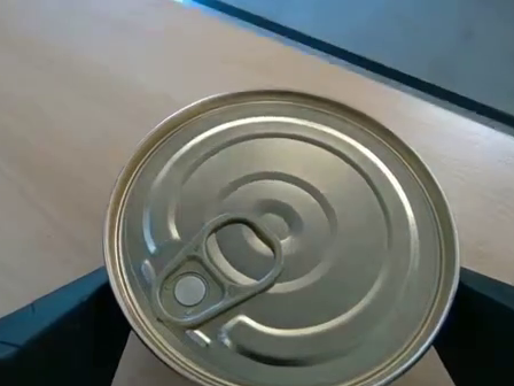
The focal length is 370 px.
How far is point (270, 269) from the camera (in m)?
0.088
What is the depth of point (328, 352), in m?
0.078
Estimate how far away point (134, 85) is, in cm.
17.6
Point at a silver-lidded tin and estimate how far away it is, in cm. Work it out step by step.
Position in the image: (281, 236)
Edges: (117, 182), (445, 314)
Size in pixels = √((445 − 117)² + (314 − 182)²) = 354 px
Real size ≈ 8.0 cm
Distance = focal length × real size / size in pixels = 370 × 8.0 / 354 = 8.4 cm
